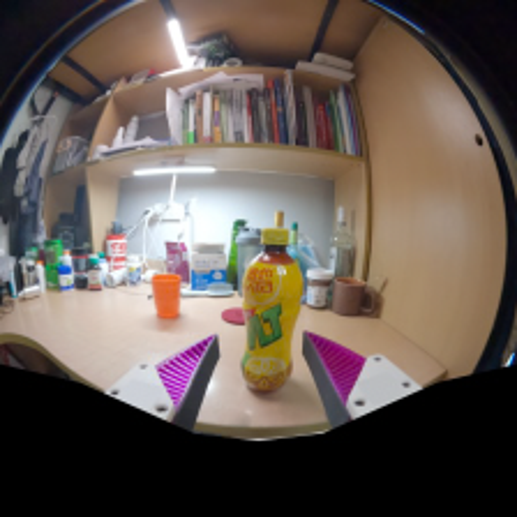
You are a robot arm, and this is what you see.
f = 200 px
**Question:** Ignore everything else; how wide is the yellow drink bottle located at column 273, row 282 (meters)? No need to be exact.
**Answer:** 0.06

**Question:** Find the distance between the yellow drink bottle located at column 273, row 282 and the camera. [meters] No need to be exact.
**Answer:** 0.20

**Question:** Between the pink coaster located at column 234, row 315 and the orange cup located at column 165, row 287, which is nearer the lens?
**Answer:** orange cup

